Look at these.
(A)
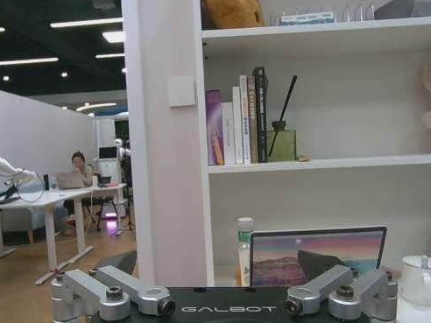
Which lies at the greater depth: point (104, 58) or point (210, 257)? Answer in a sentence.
The farther one is point (104, 58).

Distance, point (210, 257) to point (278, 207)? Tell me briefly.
34.6 cm or so.

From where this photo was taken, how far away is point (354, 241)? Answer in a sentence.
It's roughly 76.6 cm from the lens.

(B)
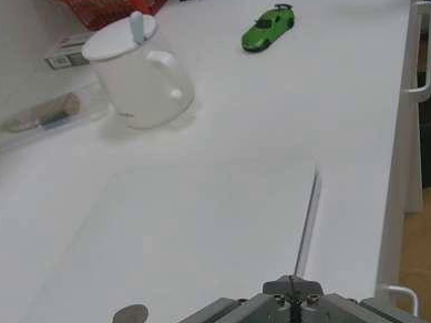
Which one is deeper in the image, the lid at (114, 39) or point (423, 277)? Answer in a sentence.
Point (423, 277) is the more distant one.

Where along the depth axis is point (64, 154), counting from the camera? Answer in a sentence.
It's about 54.0 cm away.

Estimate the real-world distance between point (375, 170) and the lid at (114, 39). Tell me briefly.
About 29.9 cm, straight-line.

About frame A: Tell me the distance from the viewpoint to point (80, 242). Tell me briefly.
368.2 cm from the camera.

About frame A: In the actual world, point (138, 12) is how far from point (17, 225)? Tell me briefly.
Around 404.9 cm, point to point.

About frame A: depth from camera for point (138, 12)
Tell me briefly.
Roughly 113.4 cm.

